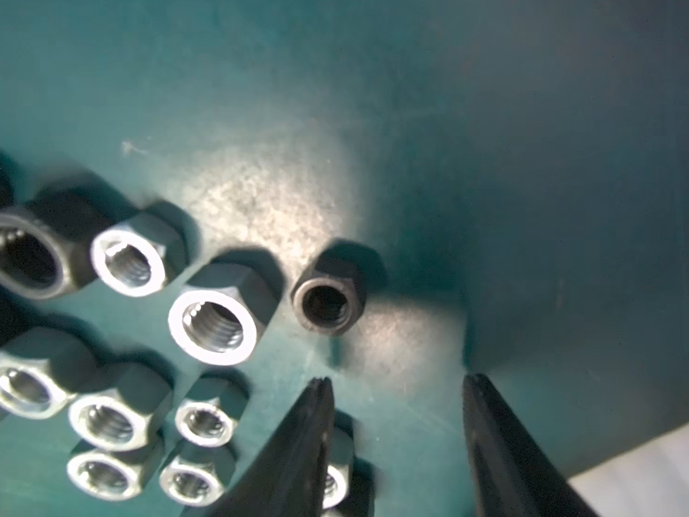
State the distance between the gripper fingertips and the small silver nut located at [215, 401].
around 0.060 metres

